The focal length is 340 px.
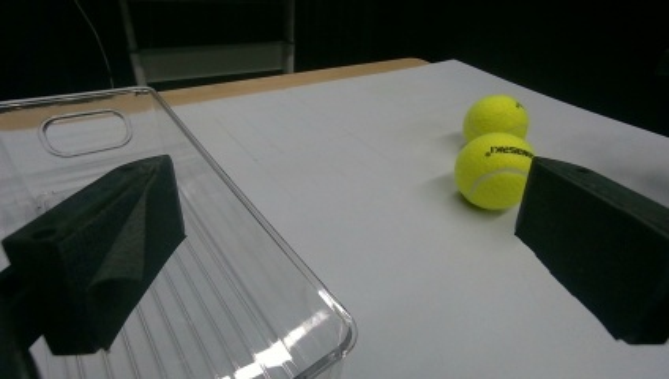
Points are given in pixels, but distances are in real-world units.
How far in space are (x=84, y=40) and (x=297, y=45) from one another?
2.944ft

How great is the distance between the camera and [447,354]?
0.194m

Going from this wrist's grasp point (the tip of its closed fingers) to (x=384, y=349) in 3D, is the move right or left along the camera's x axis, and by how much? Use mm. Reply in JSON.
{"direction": "right", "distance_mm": 23}

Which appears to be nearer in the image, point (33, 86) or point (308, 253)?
point (308, 253)

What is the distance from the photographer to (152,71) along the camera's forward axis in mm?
1476

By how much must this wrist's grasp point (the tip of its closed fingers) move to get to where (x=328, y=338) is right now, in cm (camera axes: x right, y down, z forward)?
(-0.7, 6.5, 3.0)

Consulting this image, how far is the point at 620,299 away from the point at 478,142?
238 millimetres

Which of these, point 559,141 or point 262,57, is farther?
point 262,57

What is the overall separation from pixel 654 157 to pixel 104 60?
1666 millimetres

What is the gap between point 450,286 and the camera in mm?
234

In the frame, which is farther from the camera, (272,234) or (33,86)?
(33,86)

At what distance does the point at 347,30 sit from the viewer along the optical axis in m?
1.643

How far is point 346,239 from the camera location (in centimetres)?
26.1

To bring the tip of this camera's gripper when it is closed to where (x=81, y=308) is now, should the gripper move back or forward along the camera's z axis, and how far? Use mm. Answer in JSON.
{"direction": "back", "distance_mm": 52}

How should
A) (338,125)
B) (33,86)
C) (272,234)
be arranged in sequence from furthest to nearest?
(33,86), (338,125), (272,234)

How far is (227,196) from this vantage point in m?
0.186

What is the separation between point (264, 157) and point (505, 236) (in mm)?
230

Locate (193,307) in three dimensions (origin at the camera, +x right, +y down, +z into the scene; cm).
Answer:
(-8.3, 6.9, 20.1)

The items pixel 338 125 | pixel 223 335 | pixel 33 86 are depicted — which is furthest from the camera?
pixel 33 86

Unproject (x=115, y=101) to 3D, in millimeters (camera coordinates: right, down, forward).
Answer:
(-167, -67, 259)

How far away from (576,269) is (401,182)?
258 mm

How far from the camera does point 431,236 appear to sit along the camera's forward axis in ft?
0.896

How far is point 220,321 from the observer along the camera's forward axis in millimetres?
196

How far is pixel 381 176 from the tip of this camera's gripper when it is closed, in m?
0.231

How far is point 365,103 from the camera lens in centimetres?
47.6

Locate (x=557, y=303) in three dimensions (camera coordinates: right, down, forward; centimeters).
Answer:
(15.2, 7.8, 23.2)

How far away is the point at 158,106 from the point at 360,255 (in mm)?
186
